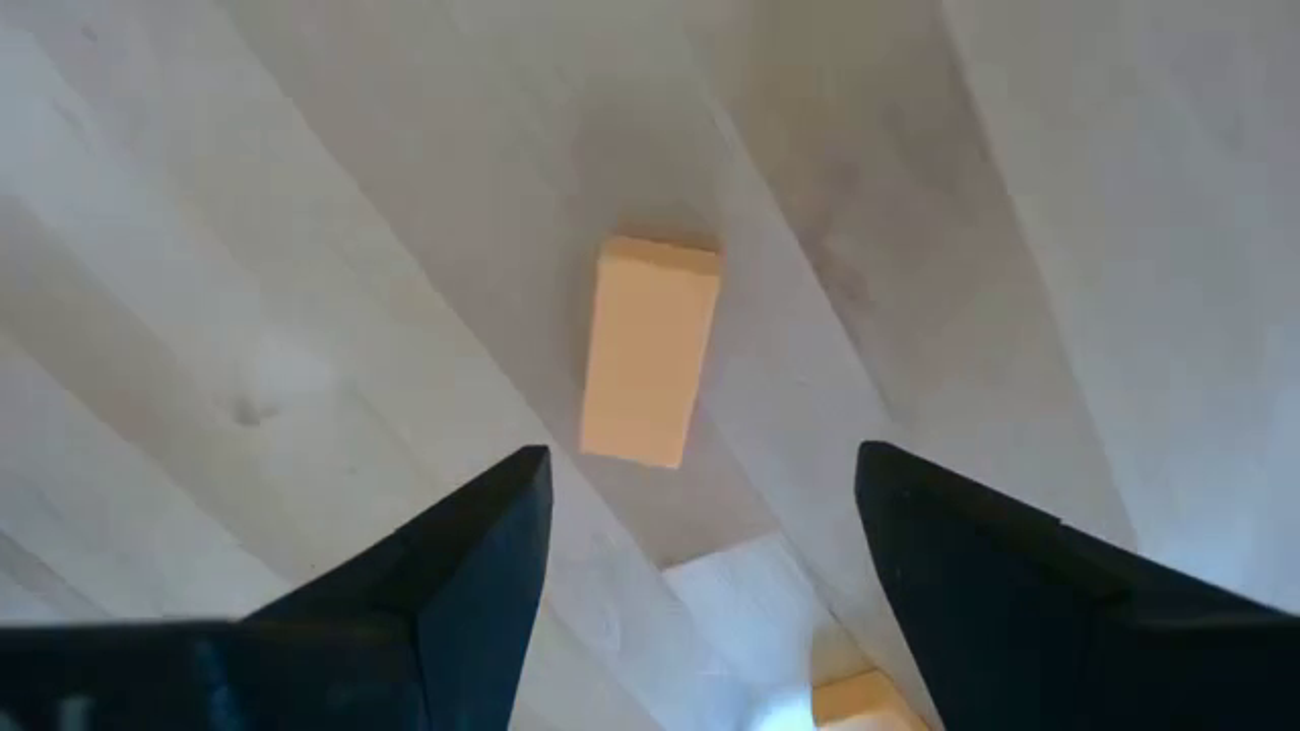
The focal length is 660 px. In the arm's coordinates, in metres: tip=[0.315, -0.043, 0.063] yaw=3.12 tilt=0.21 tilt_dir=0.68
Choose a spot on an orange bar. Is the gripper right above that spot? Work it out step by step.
Orange bar: pixel (651, 350)
Going straight down, the gripper lands at: (733, 307)
Gap right in the picture ≈ -0.020 m
Gap up in the picture ≈ -0.007 m
Picture right, in the arm's axes = (cos(yaw), sin(yaw)) = (cos(3.12), sin(3.12)) = (-1.000, 0.022)
Picture up, in the arm's axes = (-sin(yaw), cos(yaw)) = (-0.022, -1.000)
Move = gap right · picture right + gap up · picture up = -0.020 · (-1.000, 0.022) + (-0.007) · (-0.022, -1.000) = (0.020, 0.007) m
New position = tip + move = (0.315, -0.043) + (0.020, 0.007) = (0.335, -0.036) m
Distance to move = √(0.020² + 0.007²) = 0.021 m
Lined up (within 0.02 m)? 0.021 ≥ 0.02, so no
